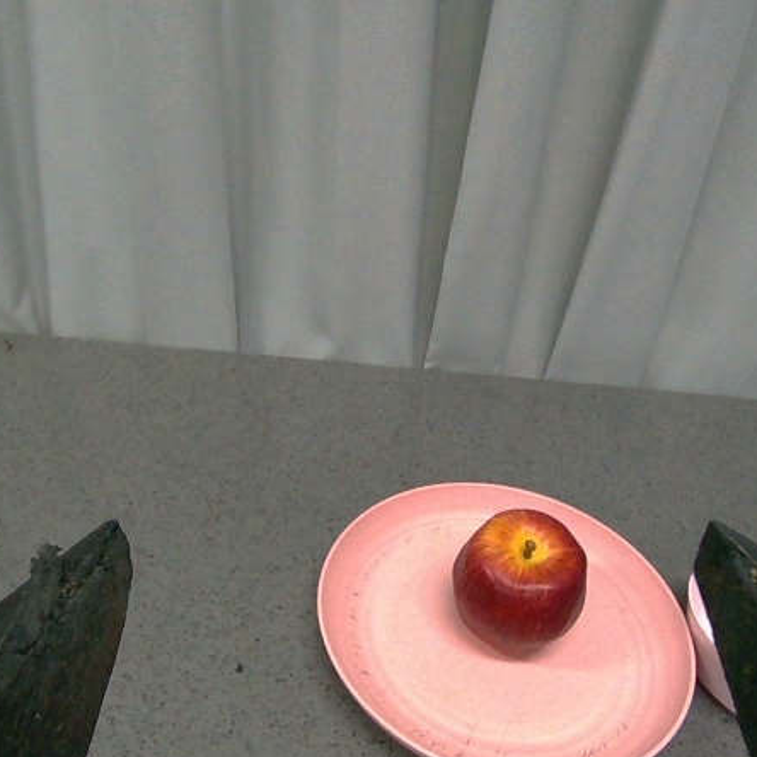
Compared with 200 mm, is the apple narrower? Yes
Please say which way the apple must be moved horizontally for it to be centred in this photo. Left
